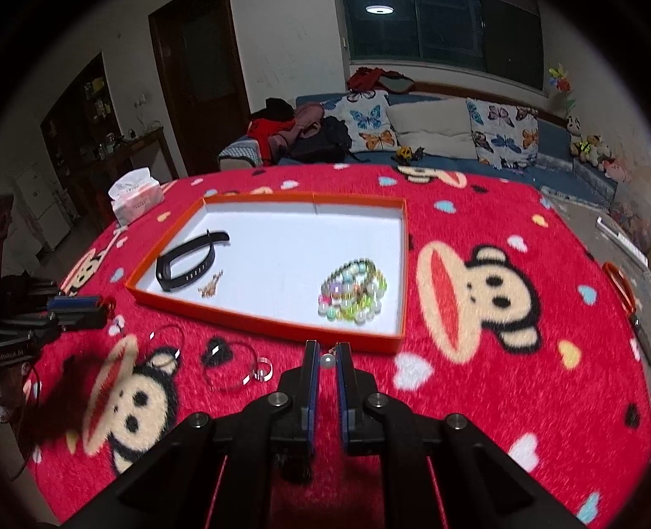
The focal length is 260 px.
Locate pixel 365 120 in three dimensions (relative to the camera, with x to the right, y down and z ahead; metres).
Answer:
(0.260, -0.953, 1.499)

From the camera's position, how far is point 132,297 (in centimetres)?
26.6

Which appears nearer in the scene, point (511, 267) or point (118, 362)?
point (118, 362)

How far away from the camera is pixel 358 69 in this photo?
5.136 feet

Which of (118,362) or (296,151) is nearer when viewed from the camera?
(118,362)

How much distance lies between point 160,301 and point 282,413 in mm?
222

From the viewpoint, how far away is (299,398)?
79mm

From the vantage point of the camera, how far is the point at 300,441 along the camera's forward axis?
0.061 meters

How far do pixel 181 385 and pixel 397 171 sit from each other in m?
0.451

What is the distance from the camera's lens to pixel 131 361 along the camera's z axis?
196mm

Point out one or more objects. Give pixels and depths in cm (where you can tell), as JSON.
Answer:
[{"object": "bead bracelets", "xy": [353, 294]}, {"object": "orange-rimmed tray", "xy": [402, 284]}, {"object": "black wristband", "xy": [186, 263], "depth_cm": 29.7}, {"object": "pearl earring", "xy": [326, 360]}, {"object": "tissue box", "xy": [136, 195], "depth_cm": 42.4}, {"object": "red monkey-print blanket", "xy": [513, 368], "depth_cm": 15.7}]

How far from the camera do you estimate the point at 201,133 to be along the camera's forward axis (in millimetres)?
2069

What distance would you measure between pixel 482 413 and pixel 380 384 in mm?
83

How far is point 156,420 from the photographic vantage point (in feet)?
0.497

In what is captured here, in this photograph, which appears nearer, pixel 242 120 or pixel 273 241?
pixel 273 241

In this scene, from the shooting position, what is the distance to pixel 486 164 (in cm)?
134.2

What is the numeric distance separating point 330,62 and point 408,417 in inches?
83.65

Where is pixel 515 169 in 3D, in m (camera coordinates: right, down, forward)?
(1.263, -0.657, 1.290)
